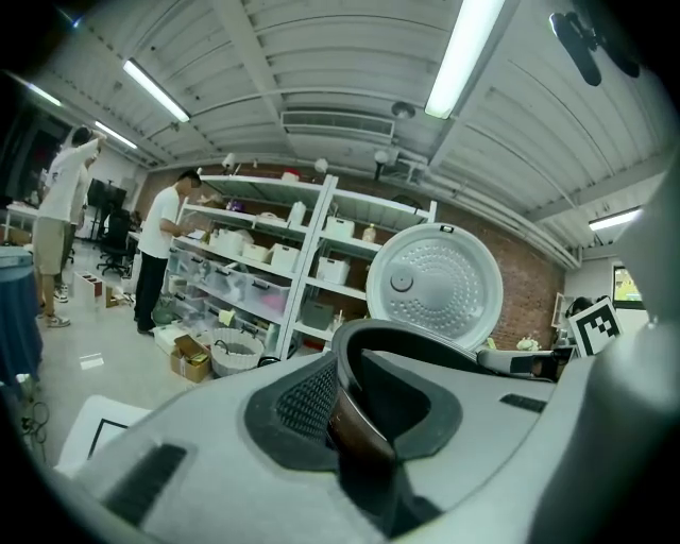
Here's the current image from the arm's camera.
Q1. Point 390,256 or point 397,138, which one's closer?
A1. point 390,256

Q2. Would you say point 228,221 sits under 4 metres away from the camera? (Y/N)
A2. Y

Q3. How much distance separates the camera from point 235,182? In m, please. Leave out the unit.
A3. 1.50

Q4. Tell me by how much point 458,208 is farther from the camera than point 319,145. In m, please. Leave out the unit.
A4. 0.32

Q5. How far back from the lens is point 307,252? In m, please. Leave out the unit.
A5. 1.35

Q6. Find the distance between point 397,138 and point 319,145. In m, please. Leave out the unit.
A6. 0.94

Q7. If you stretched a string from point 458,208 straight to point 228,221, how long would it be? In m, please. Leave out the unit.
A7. 3.09

